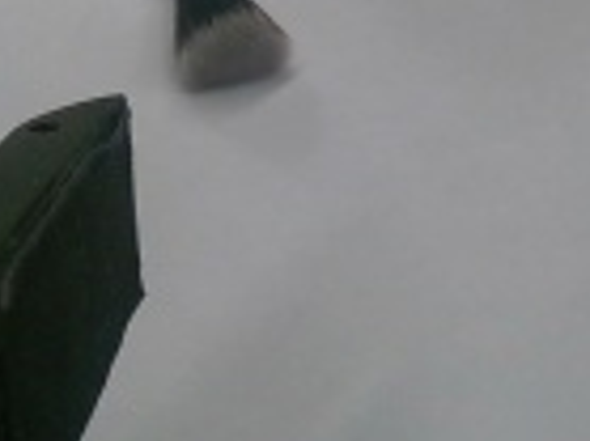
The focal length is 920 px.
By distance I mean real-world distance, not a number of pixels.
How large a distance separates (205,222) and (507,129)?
8.3 centimetres

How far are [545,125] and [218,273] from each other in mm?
97

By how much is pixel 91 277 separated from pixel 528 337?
0.133m

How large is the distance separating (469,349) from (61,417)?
0.127 meters

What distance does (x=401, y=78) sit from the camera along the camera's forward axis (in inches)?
9.52

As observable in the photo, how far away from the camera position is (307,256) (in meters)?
0.206

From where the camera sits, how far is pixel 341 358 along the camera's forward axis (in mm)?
193

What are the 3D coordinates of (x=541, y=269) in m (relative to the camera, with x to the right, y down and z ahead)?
(0.057, 0.011, 0.211)

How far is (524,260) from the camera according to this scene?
8.37 inches

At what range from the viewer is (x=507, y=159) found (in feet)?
0.754

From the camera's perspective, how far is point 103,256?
94 mm

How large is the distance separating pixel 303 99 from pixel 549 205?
6.7cm

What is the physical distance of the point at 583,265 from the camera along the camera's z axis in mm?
214

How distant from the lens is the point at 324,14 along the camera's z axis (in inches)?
9.96

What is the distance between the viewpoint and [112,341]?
9.7 centimetres

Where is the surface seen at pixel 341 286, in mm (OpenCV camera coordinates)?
(11, 14, 203)

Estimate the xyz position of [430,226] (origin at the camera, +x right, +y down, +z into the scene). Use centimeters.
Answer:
(3.2, 0.1, 21.5)
